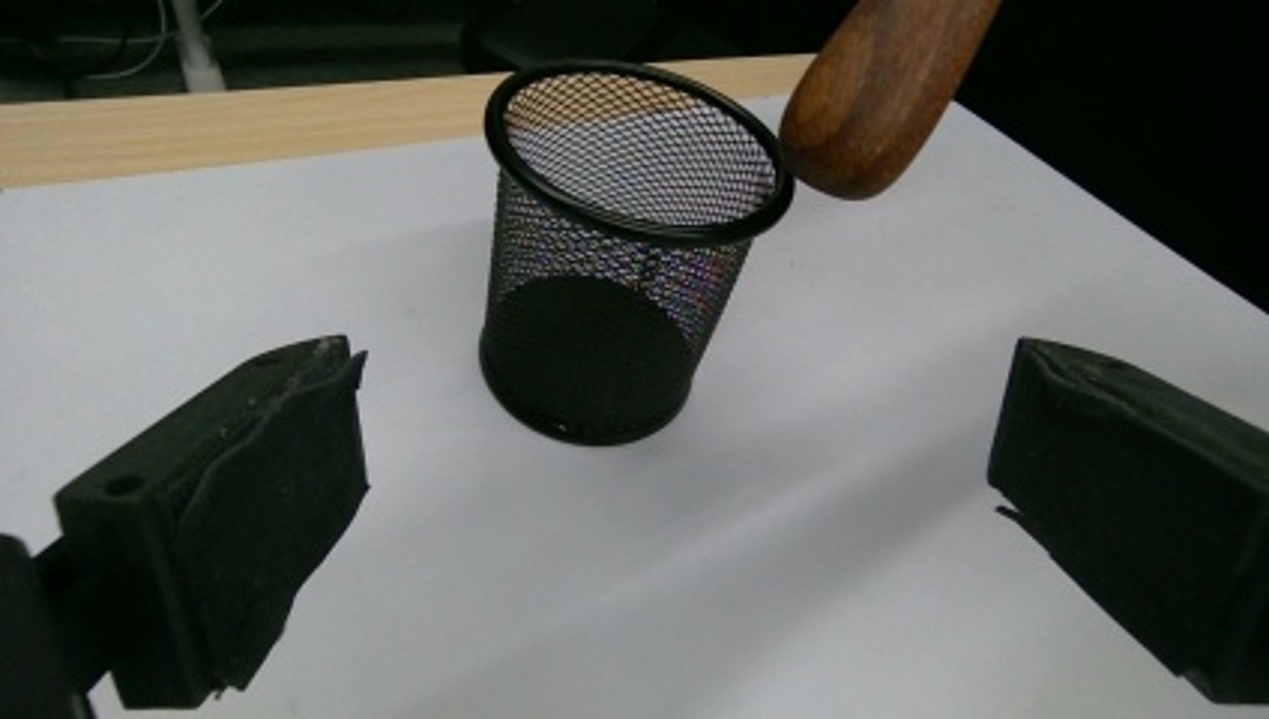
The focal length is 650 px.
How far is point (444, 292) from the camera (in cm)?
26.3
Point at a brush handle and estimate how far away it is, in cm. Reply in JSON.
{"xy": [887, 67], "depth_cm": 13.0}
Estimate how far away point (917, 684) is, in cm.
20.0
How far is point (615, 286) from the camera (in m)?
0.174
